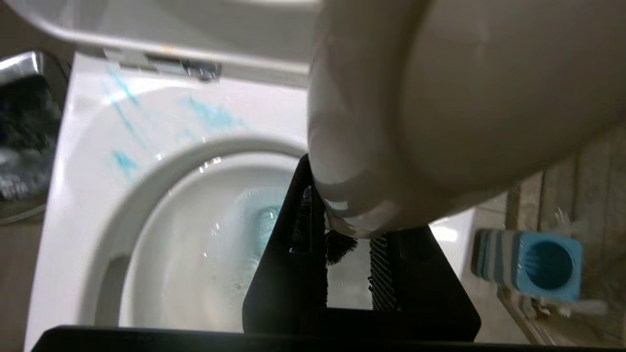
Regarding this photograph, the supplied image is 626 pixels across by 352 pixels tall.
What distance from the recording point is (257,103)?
0.958ft

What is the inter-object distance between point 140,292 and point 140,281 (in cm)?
1.1

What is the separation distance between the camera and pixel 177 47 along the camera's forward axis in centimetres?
25.5

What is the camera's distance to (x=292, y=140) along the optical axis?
0.291 m

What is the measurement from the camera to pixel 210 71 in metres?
0.289

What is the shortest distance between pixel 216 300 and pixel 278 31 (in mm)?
345

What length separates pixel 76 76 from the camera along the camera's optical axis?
0.296 m

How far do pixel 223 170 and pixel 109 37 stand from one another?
162 mm

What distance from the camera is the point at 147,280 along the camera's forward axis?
35.1 cm

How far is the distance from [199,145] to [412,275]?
0.839 feet

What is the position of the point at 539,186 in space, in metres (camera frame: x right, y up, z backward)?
(0.463, -0.021, -0.640)

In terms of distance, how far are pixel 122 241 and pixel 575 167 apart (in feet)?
2.714

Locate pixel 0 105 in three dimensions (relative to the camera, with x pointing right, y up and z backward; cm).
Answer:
(-45.6, 10.2, -45.3)

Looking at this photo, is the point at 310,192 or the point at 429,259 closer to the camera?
the point at 429,259

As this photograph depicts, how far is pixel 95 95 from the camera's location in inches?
11.56

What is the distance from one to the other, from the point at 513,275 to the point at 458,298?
21.78 inches

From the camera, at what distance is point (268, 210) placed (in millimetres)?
463

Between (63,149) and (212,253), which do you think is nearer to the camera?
(63,149)

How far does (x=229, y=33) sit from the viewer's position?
227 mm

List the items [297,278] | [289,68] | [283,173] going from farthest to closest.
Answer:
[283,173], [289,68], [297,278]

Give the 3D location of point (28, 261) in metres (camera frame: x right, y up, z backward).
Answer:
(-0.564, -0.169, -0.612)

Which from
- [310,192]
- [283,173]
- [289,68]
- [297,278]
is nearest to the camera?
[297,278]
